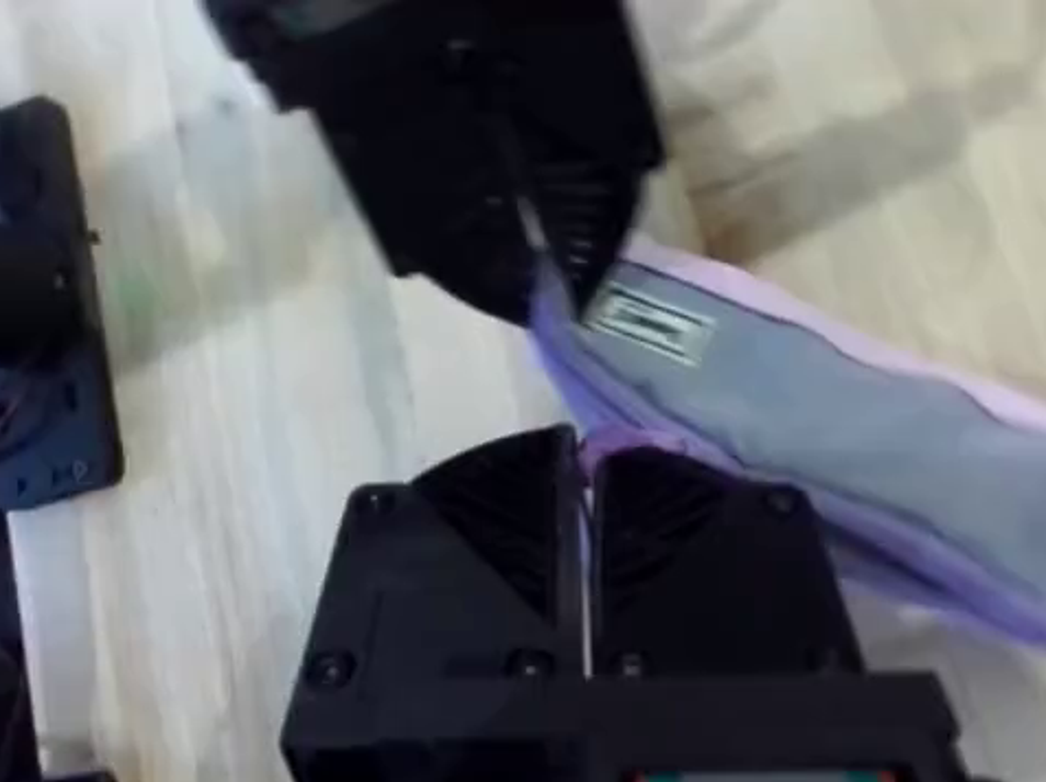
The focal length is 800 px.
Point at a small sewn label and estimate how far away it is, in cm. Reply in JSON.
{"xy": [632, 316], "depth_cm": 27.0}
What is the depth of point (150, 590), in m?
0.373
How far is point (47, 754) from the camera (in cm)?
37.8
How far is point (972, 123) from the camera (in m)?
0.308
